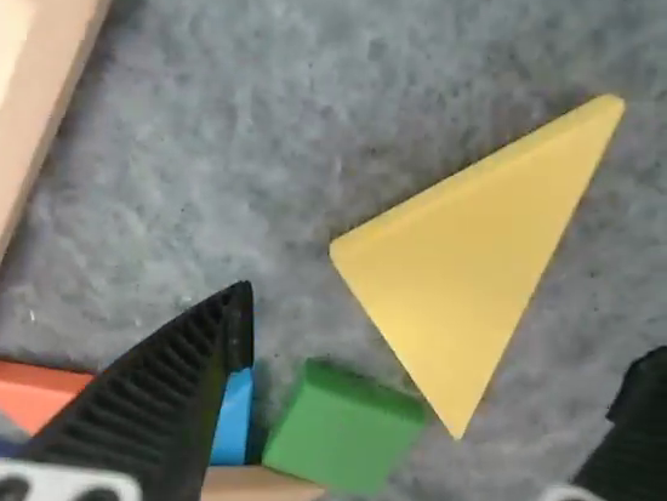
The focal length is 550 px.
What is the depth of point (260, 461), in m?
0.170
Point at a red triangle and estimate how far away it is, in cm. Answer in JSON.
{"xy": [29, 393], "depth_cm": 15.0}
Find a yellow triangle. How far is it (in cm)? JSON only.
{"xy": [444, 269], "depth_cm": 13.6}
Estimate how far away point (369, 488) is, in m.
0.163
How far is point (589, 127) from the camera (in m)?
0.119
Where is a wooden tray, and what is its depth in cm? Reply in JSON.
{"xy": [0, 7], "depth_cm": 11.6}
